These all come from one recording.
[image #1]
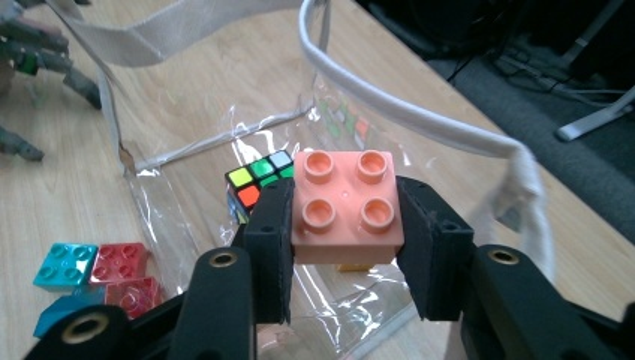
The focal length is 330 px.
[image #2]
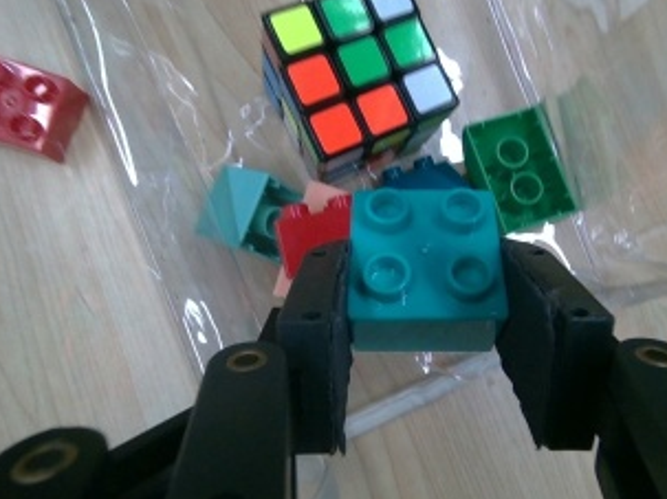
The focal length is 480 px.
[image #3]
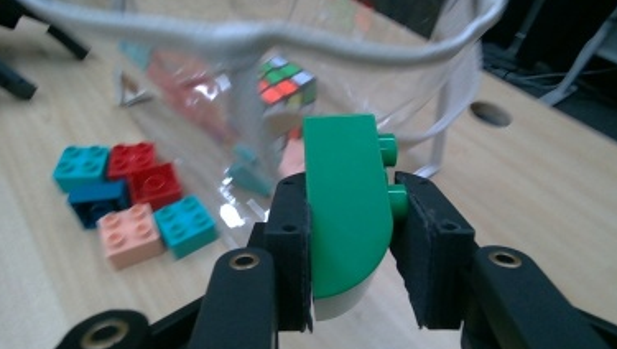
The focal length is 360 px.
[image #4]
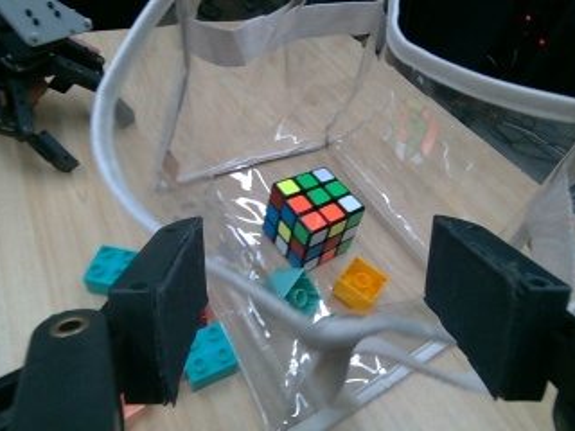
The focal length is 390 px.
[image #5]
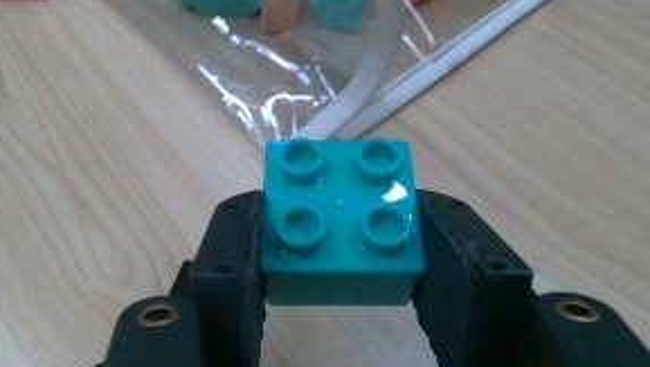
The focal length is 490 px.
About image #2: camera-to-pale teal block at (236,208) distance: 19cm
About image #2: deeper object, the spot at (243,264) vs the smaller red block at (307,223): the spot at (243,264)
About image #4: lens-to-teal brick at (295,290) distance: 29cm
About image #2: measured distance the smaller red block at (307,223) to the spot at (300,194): 4cm
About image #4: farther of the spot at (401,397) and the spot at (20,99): the spot at (20,99)
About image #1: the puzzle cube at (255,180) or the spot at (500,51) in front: the puzzle cube at (255,180)
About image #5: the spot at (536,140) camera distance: 20cm
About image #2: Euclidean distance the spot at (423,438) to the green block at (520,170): 13cm
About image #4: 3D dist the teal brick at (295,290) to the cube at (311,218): 5cm
